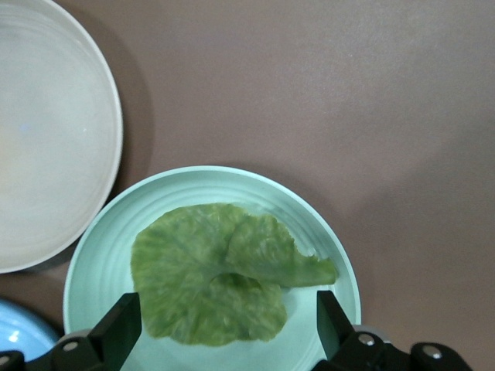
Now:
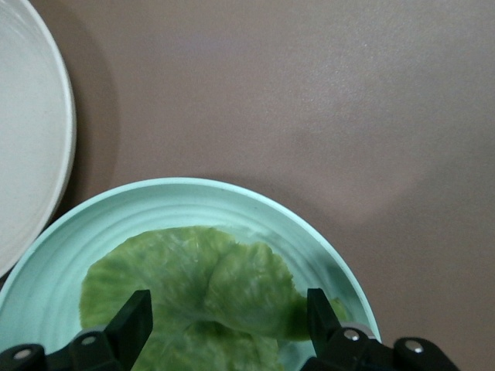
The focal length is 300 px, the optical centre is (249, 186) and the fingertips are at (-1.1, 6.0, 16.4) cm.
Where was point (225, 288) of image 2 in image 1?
[241, 248]
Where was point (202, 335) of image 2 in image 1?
[223, 285]
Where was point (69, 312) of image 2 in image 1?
[121, 269]
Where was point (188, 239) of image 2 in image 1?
[211, 213]
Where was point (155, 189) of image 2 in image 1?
[184, 175]
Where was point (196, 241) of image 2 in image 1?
[218, 214]
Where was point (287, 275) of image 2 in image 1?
[289, 238]
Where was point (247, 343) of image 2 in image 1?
[258, 291]
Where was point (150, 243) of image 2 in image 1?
[182, 216]
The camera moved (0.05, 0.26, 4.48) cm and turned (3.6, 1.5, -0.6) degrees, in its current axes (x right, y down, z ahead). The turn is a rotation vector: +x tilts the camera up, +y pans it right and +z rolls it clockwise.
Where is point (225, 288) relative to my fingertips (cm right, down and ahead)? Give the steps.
Match in image 1: (241, 248)
Lens distortion: small
Corrected for the turn = (241, 248) rotated by (-3.6, -1.5, 0.6) degrees = (232, 268)
Shift in y = 268 - 288 = -20 px
Pixels from centre = 268 - 186 = 82 px
Depth = (focal length * move down - pixels from centre * move ahead) / shift = (300 * 0.26 - 82 * 4.48) / (-20) = (78 - 367.36) / (-20) = -289.36 / (-20) = 14.5 cm
Right of the camera = (x - centre x) * depth / focal length = (225 - 249) * 14.5 / 300 = -1.2 cm
Down from the camera = (y - centre y) * depth / focal length = (288 - 186) * 14.5 / 300 = 4.9 cm
Offset = (right, down, depth) - fingertips = (-1.2, 4.9, 14.5) - (-1.1, 6.0, 16.4) = (-0.1, -1.1, -1.9) cm
Between the fingers? maybe
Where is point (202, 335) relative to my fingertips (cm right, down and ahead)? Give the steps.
Match in image 1: (223, 285)
Lens distortion: small
Corrected for the turn = (223, 285) rotated by (-3.6, -1.5, 0.6) degrees = (213, 306)
Shift in y = 306 - 335 = -29 px
Pixels from centre = 306 - 186 = 120 px
Depth = (focal length * move down - pixels from centre * move ahead) / shift = (300 * 0.26 - 120 * 4.48) / (-29) = (78 - 537.6) / (-29) = -459.6 / (-29) = 15.8 cm
Right of the camera = (x - centre x) * depth / focal length = (202 - 249) * 15.8 / 300 = -2.5 cm
Down from the camera = (y - centre y) * depth / focal length = (335 - 186) * 15.8 / 300 = 7.8 cm
Offset = (right, down, depth) - fingertips = (-2.5, 7.8, 15.8) - (-1.1, 6.0, 16.4) = (-1.4, 1.8, -0.6) cm
Between the fingers? no
